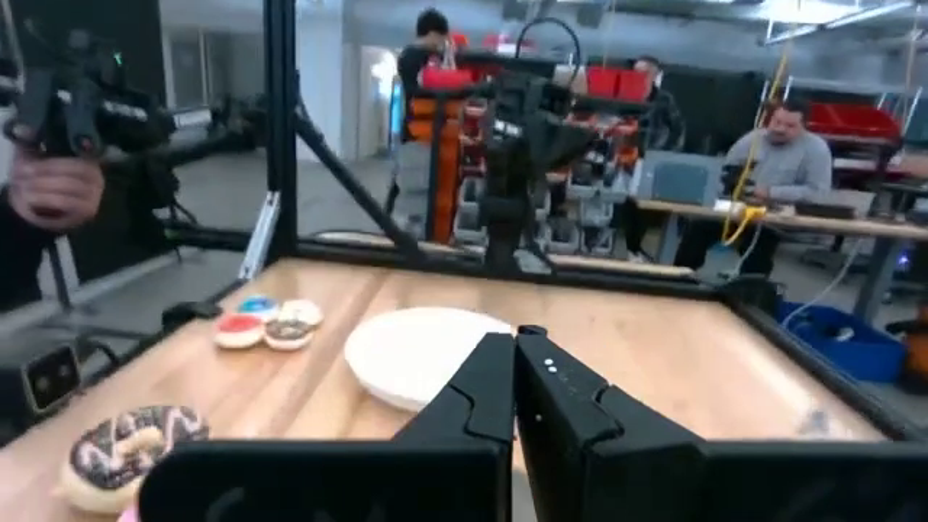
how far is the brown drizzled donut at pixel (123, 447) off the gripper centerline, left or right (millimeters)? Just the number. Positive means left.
+235
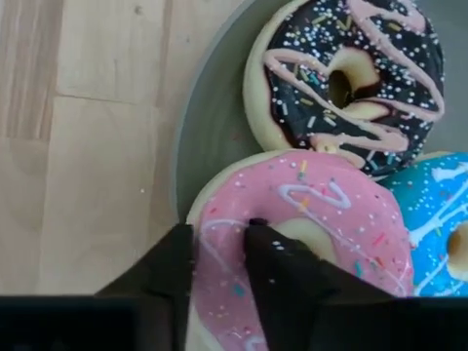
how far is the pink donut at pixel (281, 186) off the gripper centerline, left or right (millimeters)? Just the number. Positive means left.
-17
